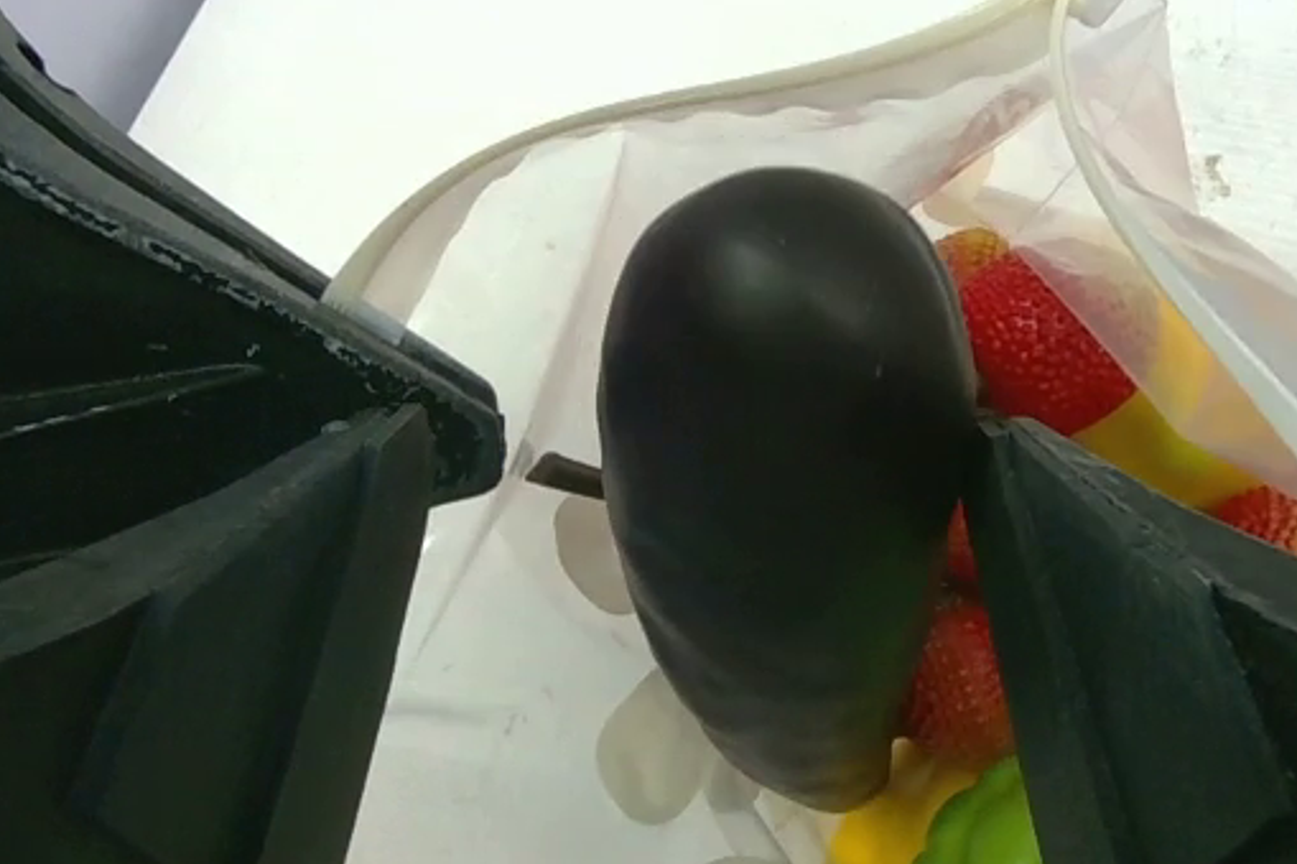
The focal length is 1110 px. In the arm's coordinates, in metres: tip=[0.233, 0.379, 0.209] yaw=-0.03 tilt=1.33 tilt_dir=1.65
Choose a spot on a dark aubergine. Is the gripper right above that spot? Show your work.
Dark aubergine: at (788, 350)
Going straight down, the gripper lands at: (693, 434)
Error right in the image ≈ 0.020 m
Error up in the image ≈ 0.003 m
Image right, in the arm's axes = (cos(yaw), sin(yaw)) = (cos(-0.03), sin(-0.03)) = (1.000, -0.030)
Image up, in the arm's axes = (-sin(yaw), cos(yaw)) = (0.030, 1.000)
Move = error right × image right + error up × image up = 0.020 × (1.000, -0.030) + 0.003 × (0.030, 1.000) = (0.020, 0.002) m
Target = tip + move = (0.233, 0.379) + (0.020, 0.002) = (0.253, 0.381) m
Distance to move = √(0.020² + 0.002²) = 0.02010 m
Lined up (within 0.02 m)? 0.02010 ≥ 0.02, so no
